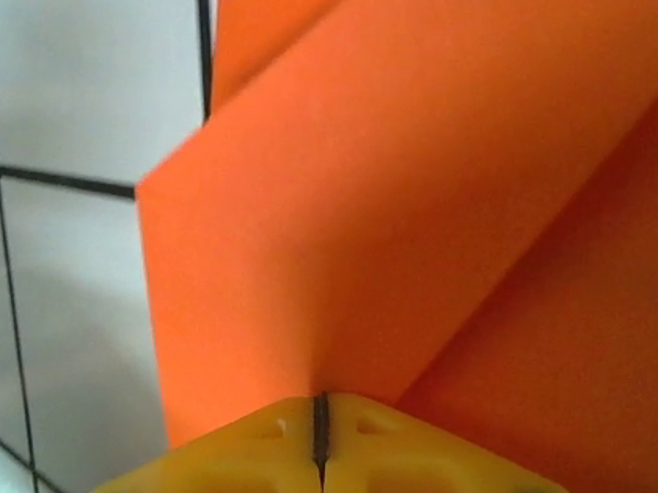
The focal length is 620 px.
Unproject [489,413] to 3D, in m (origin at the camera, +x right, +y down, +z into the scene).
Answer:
(0.020, 0.021, 0.082)

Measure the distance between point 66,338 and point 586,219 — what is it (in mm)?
147

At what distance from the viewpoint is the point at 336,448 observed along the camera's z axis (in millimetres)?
75

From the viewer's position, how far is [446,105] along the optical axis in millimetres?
70

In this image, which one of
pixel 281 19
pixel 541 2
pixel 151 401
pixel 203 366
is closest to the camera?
pixel 541 2

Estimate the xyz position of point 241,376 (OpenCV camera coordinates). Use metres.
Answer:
(-0.015, 0.021, 0.105)

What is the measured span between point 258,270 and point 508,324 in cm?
3.7

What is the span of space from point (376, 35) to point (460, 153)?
0.057 ft

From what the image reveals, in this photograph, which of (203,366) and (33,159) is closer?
(203,366)

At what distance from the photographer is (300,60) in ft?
0.263

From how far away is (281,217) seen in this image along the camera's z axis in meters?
0.089

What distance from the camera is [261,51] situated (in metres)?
0.090

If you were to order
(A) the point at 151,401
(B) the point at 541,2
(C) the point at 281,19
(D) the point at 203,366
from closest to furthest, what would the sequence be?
(B) the point at 541,2 < (C) the point at 281,19 < (D) the point at 203,366 < (A) the point at 151,401

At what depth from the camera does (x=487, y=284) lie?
75mm

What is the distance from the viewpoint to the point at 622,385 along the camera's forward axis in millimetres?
72

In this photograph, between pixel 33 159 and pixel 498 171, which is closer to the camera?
pixel 498 171

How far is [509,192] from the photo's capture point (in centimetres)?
7.0

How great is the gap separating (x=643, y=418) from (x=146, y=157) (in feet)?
0.332

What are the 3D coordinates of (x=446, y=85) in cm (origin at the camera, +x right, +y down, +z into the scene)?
(1.3, -1.8, 6.9)

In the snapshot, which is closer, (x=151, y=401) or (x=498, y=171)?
(x=498, y=171)

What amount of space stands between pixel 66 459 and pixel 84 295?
0.196 ft

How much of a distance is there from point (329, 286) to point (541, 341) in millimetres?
28

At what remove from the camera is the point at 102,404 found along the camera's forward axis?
16.5 cm
